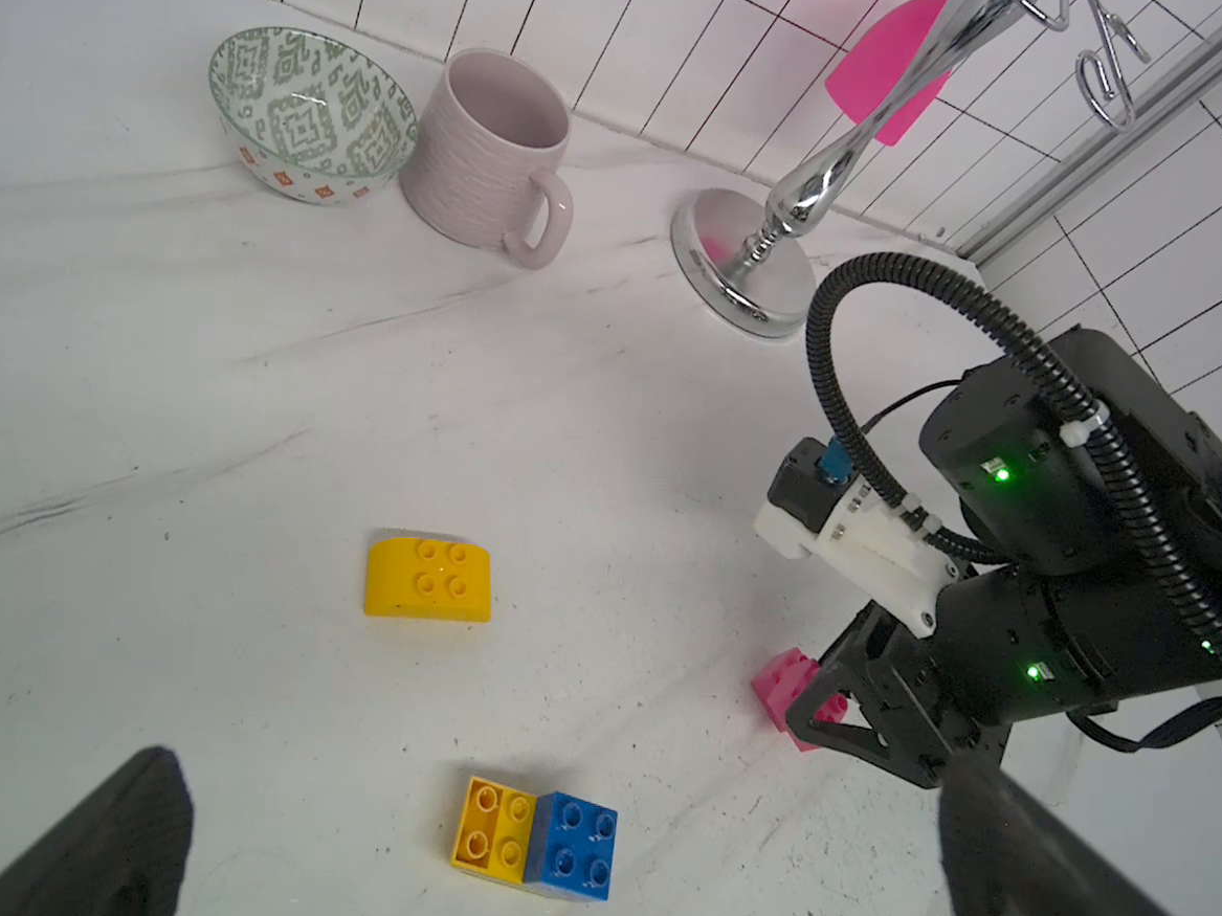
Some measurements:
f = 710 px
(1) I need the actual distance from the lilac mug at (481, 176) to the patterned bowl at (319, 114), not the on-screen one. No need to be exact. Tell me briefly.
Solution: Around 11 cm, point to point.
(2) is the lilac mug at (481, 176) over 5 cm wide
Solution: yes
(3) Would a 9 cm slot accommodate the blue cube at (571, 847) widthwise?
Solution: yes
(4) Which is the more faraway one, the blue cube at (571, 847) or the patterned bowl at (319, 114)? Answer in a sentence.
Solution: The patterned bowl is further.
